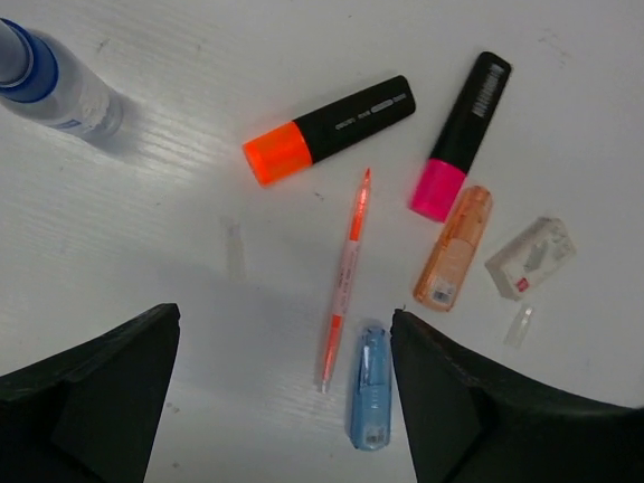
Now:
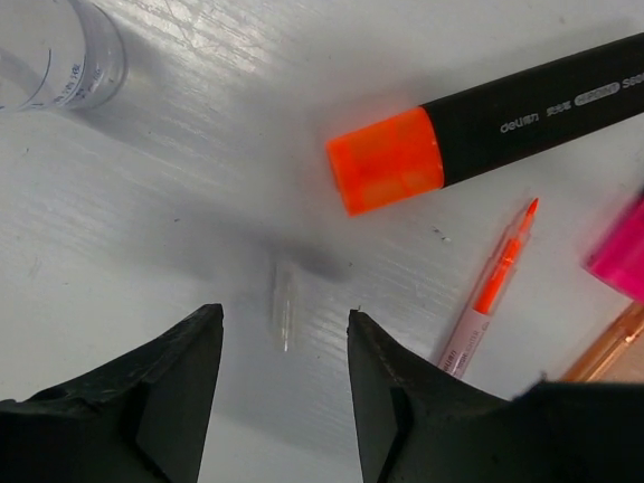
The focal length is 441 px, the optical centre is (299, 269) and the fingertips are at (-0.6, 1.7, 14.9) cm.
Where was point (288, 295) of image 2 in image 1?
[234, 244]
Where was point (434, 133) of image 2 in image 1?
[301, 135]
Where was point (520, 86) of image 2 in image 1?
[342, 104]
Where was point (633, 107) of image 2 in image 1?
[404, 112]
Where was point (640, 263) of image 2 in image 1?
[435, 197]
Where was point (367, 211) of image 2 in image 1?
[272, 184]
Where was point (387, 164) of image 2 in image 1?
[279, 155]
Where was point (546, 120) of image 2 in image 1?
[359, 121]
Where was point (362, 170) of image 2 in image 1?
[265, 159]
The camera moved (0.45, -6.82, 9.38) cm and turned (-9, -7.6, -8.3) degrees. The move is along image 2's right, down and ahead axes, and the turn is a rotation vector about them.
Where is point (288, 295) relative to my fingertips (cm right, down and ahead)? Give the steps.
In image 1: (234, 244)
Lens distortion: small
Corrected for the turn = (234, 244) rotated by (9, 7.6, 8.3) degrees = (301, 169)
Parallax in y = 169 - 295 = -126 px
Pixels from centre = 169 - 269 = -100 px
Depth = (focal length * move down - pixels from centre * move ahead) / parallax = (441 * (-6.82) - (-100) * 9.38) / (-126) = (-3007.62 - (-938)) / (-126) = -2069.62 / (-126) = 16.4 cm
Right of the camera = (x - centre x) * depth / focal length = (288 - 299) * 16.4 / 441 = -0.4 cm
Down from the camera = (y - centre y) * depth / focal length = (295 - 269) * 16.4 / 441 = 1.0 cm
Offset = (right, down, depth) - fingertips = (-0.4, 1.0, 16.4) - (-0.6, 1.7, 14.9) = (0.2, -0.7, 1.5) cm
Would the fingertips close on that exact spot? maybe
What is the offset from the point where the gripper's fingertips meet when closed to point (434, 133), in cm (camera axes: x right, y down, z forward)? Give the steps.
In image 1: (301, 135)
Lens distortion: small
Corrected for the turn = (301, 135) rotated by (9, 7.6, 8.3) degrees = (388, 59)
Parallax in y = 59 - 133 = -74 px
Pixels from centre = 59 - 269 = -210 px
Depth = (focal length * move down - pixels from centre * move ahead) / parallax = (441 * (-6.82) - (-210) * 9.38) / (-74) = (-3007.62 - (-1969.8)) / (-74) = -1037.82 / (-74) = 14.0 cm
Right of the camera = (x - centre x) * depth / focal length = (434 - 299) * 14.0 / 441 = 4.3 cm
Down from the camera = (y - centre y) * depth / focal length = (133 - 269) * 14.0 / 441 = -4.3 cm
Offset = (right, down, depth) - fingertips = (4.3, -4.3, 14.0) - (-0.6, 1.7, 14.9) = (4.9, -6.0, -0.9) cm
Would the fingertips close on that exact spot? no
